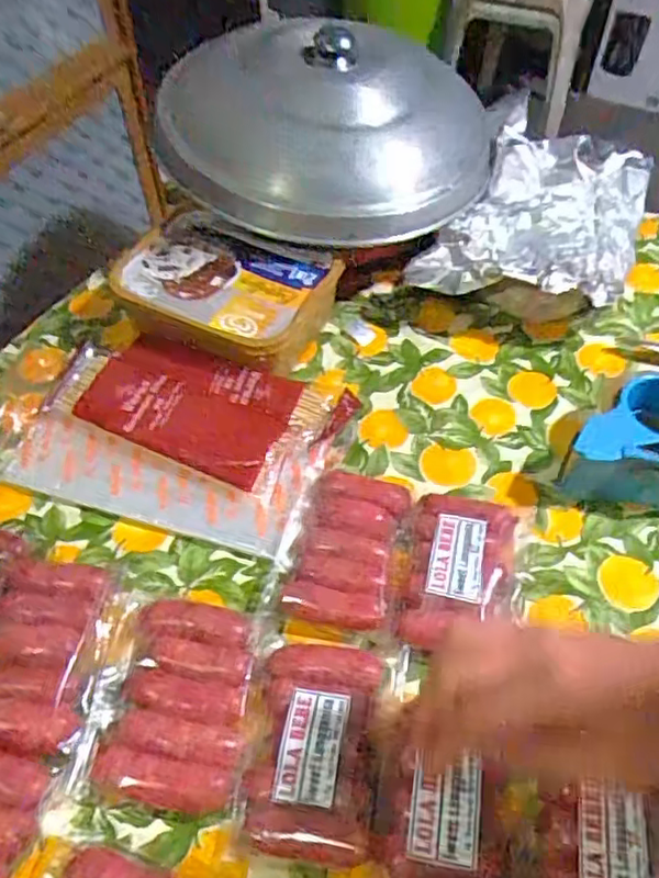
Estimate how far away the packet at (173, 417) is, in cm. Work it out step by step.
Edge pixels: (78, 356), (291, 451)
Real span: about 21.2 cm
Apparent span = sqrt((291 - 78)^2 + (451 - 356)^2) = 233 px
Focal length: about 700 px
Depth = focal length * real span / apparent span = 700 * 21.2 / 233 = 63.7 cm
